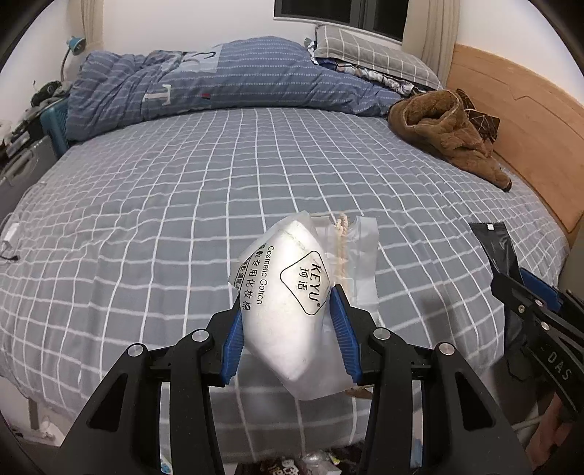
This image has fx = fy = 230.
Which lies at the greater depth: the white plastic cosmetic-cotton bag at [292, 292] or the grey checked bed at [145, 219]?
the grey checked bed
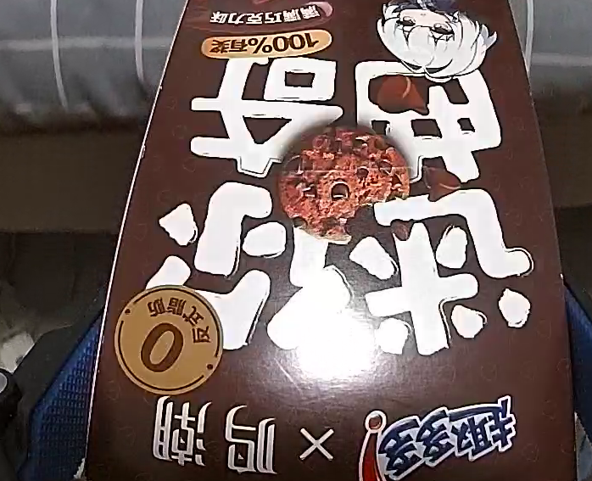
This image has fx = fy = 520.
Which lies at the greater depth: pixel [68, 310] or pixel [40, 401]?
pixel [68, 310]
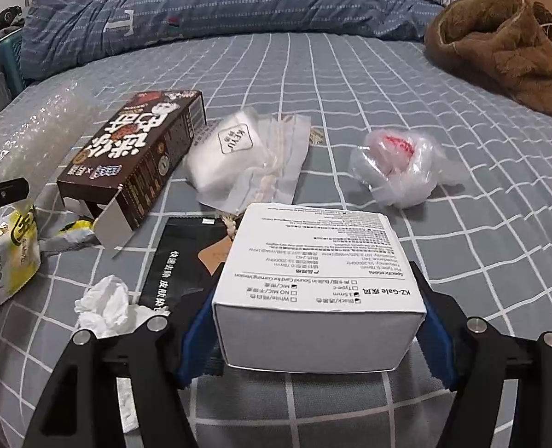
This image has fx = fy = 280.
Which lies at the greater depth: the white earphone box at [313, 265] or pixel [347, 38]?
pixel [347, 38]
